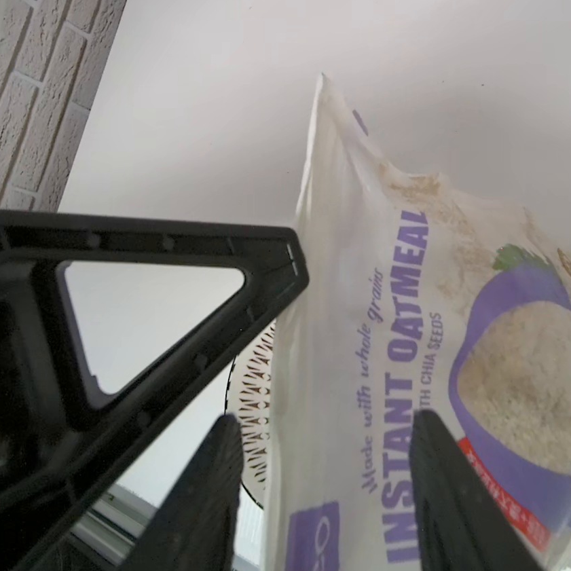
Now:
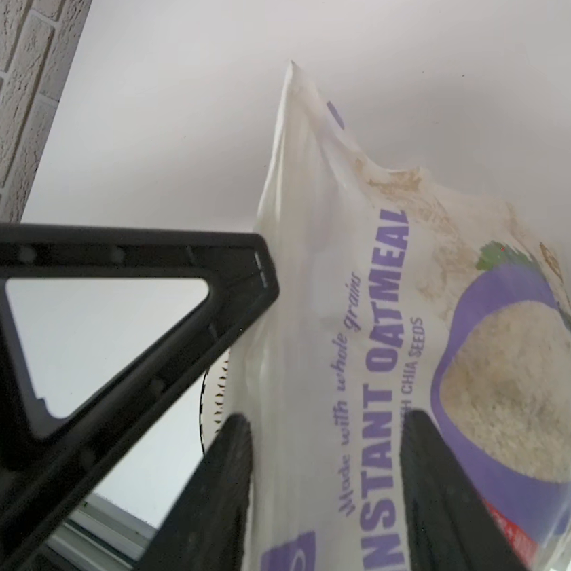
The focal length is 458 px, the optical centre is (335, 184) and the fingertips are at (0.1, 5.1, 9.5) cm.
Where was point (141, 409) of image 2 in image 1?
[187, 381]
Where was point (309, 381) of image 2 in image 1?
[335, 366]
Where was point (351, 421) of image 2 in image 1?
[374, 406]
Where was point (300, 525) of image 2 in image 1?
[325, 494]
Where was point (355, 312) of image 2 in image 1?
[378, 305]
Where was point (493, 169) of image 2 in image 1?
[511, 175]
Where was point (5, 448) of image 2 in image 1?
[69, 411]
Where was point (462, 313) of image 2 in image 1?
[478, 310]
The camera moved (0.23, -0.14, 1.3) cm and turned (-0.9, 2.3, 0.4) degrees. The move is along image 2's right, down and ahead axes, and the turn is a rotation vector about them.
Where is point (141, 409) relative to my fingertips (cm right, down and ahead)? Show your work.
Match in image 1: (187, 381)
Lens distortion: small
Corrected for the turn = (187, 381) rotated by (0.9, -2.3, -0.4) degrees = (169, 376)
Shift in y = 376 - 409 = -33 px
Pixels from centre = 376 - 184 = 192 px
Depth = (focal length * move down - pixels from centre * move ahead) / shift = (458 * (-0.14) - 192 * 1.3) / (-33) = (-64.12 - 249.6) / (-33) = -313.72 / (-33) = 9.5 cm
Right of the camera ~ -4.0 cm
Down from the camera ~ 4.4 cm
From the fingertips = (right, down, depth) - fingertips = (-4.0, 4.4, 9.5) - (0.1, 5.1, 9.5) = (-4.1, -0.7, 0.0) cm
Between the fingers? maybe
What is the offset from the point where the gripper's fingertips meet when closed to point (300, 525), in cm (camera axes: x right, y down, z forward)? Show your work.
Match in image 1: (325, 494)
Lens distortion: small
Corrected for the turn = (325, 494) rotated by (0.9, -2.3, -0.4) degrees = (309, 484)
Shift in y = 484 - 525 = -41 px
Pixels from centre = 484 - 184 = 300 px
Depth = (focal length * move down - pixels from centre * move ahead) / shift = (458 * (-0.14) - 300 * 1.3) / (-41) = (-64.12 - 390) / (-41) = -454.12 / (-41) = 11.1 cm
Right of the camera ~ -0.8 cm
Down from the camera ~ 7.7 cm
From the fingertips = (right, down, depth) - fingertips = (-0.8, 7.7, 11.1) - (0.1, 5.1, 9.5) = (-0.9, 2.6, 1.6) cm
Between the fingers? no
